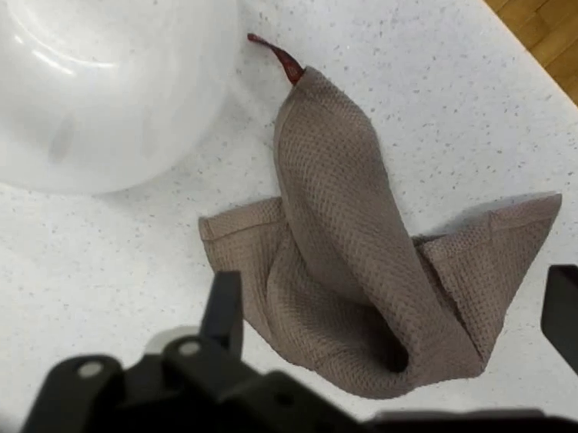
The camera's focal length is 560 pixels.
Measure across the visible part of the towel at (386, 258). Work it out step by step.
True span: about 18.6 cm
Edge pixels: (271, 199), (503, 318)
Span in the image = sqrt((503 - 271)^2 + (318 - 199)^2) = 261 px
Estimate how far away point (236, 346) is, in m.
0.134
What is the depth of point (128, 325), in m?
0.495
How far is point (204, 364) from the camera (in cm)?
11.0
